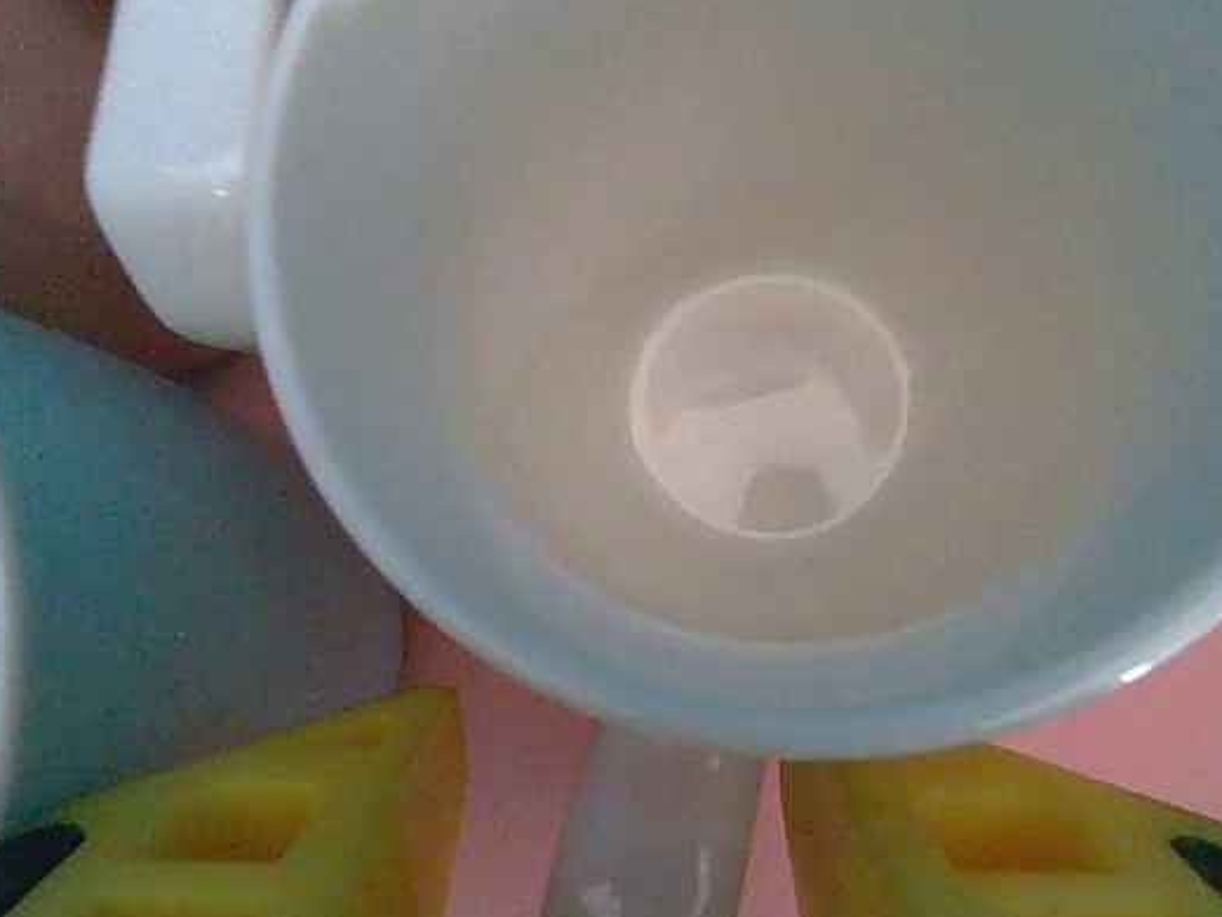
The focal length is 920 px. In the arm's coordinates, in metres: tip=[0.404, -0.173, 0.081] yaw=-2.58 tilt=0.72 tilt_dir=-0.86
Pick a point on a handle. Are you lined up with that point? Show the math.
Handle: at (645, 864)
Where the gripper would land, going straight down: (618, 741)
Error right in the picture ≈ 0.004 m
Error up in the picture ≈ -0.009 m
Picture right, in the arm's axes = (cos(yaw), sin(yaw)) = (cos(-2.58), sin(-2.58)) = (-0.846, -0.533)
Picture up, in the arm's axes = (-sin(yaw), cos(yaw)) = (0.533, -0.846)
Move = error right × picture right + error up × picture up = 0.004 × (-0.846, -0.533) + (-0.009) × (0.533, -0.846) = (-0.008, 0.005) m
Goal = tip + move = (0.404, -0.173) + (-0.008, 0.005) = (0.396, -0.168) m
Length of the move = √((-0.008)² + 0.005²) = 0.009 m
Lined up (within 0.02 m)? 0.009 < 0.02, so yes
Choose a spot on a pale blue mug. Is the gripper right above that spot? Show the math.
Pale blue mug: at (137, 546)
Where the gripper would land, going straight down: (618, 741)
Error right in the picture ≈ -0.040 m
Error up in the picture ≈ 0.019 m
Picture right, in the arm's axes = (cos(yaw), sin(yaw)) = (cos(-2.58), sin(-2.58)) = (-0.846, -0.533)
Picture up, in the arm's axes = (-sin(yaw), cos(yaw)) = (0.533, -0.846)
Move = error right × picture right + error up × picture up = -0.040 × (-0.846, -0.533) + 0.019 × (0.533, -0.846) = (0.044, 0.005) m
Goal = tip + move = (0.404, -0.173) + (0.044, 0.005) = (0.448, -0.168) m
Length of the move = √(0.044² + 0.005²) = 0.044 m
Lined up (within 0.02 m)? 0.044 ≥ 0.02, so no
